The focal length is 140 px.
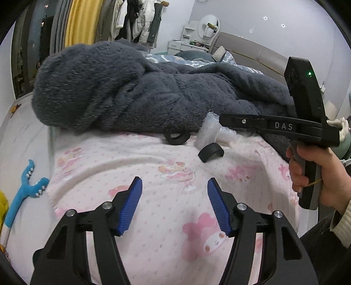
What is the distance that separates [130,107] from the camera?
7.82 inches

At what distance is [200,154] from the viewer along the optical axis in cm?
22.7

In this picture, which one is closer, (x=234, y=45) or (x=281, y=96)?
(x=281, y=96)

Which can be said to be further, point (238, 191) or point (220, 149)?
point (220, 149)

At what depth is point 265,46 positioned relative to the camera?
1132 mm

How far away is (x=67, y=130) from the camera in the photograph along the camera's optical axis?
0.189 meters

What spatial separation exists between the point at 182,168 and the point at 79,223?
0.154 meters

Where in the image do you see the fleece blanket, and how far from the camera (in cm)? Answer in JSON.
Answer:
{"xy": [132, 92], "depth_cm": 19.6}

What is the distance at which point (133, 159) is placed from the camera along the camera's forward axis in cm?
17.5

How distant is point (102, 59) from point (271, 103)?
42.8 cm

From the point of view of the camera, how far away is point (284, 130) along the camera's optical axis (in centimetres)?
9.9

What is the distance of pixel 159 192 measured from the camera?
0.152 meters

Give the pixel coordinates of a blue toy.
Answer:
(26, 193)

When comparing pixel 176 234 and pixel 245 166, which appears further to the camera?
pixel 245 166

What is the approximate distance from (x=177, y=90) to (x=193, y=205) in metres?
0.223

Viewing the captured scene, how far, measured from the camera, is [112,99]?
178 millimetres

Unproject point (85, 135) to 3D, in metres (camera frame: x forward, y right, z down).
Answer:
(0.185, -0.145, -0.016)

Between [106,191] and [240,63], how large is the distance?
1.943 meters

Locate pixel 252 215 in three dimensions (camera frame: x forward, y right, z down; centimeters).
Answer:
(6.5, 4.8, 4.3)
